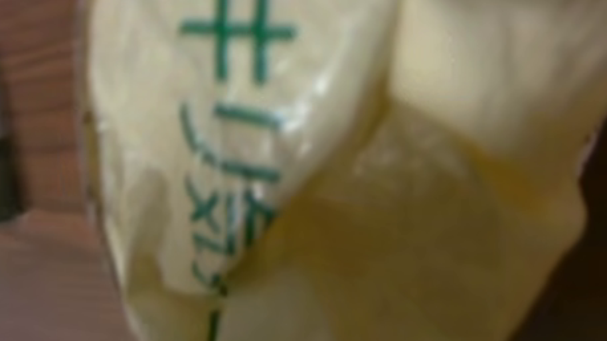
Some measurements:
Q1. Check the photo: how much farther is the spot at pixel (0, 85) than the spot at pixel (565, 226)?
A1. Around 9.5 cm deeper.

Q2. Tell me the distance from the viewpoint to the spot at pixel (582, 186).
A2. 9.3 cm from the camera.

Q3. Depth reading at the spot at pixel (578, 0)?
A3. It's about 8.4 cm away.

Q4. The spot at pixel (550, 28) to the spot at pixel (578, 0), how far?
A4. roughly 0.7 cm

